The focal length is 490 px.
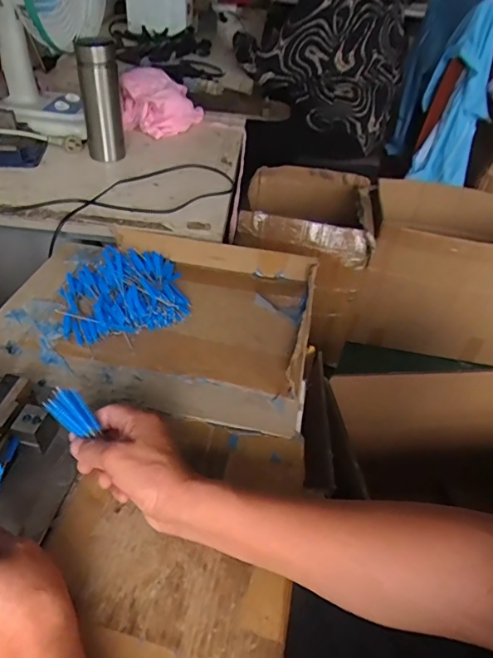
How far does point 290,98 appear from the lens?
65.82 inches

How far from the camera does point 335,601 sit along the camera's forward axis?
1.216 ft

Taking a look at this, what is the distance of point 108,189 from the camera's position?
2.859 feet

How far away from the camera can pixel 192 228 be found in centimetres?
77.5

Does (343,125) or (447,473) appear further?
(343,125)

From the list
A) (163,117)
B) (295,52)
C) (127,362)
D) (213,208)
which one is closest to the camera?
(127,362)

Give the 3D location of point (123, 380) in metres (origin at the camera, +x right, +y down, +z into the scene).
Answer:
(-0.143, 0.060, 0.566)

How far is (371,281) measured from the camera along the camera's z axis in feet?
5.112

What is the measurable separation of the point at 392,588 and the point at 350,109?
1.581 m

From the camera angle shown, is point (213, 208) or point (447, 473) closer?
point (213, 208)

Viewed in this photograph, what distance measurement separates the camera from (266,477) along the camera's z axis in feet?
1.591

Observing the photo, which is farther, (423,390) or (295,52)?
(295,52)

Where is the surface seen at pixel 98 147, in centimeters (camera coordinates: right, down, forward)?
(-28.9, -35.3, 94.9)

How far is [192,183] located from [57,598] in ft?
2.335

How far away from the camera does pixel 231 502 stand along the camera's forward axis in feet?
1.271

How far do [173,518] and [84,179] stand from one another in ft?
2.295

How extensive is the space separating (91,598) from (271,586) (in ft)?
0.485

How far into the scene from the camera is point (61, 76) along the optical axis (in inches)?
54.20

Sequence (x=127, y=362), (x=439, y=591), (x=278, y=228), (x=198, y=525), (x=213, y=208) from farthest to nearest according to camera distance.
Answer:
(x=278, y=228) → (x=213, y=208) → (x=127, y=362) → (x=198, y=525) → (x=439, y=591)

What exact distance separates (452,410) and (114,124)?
89.0cm

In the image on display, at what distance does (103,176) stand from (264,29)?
6.882 ft

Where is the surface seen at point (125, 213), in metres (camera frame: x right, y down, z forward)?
(-0.197, -0.188, 0.795)

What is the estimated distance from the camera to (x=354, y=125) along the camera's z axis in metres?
1.664
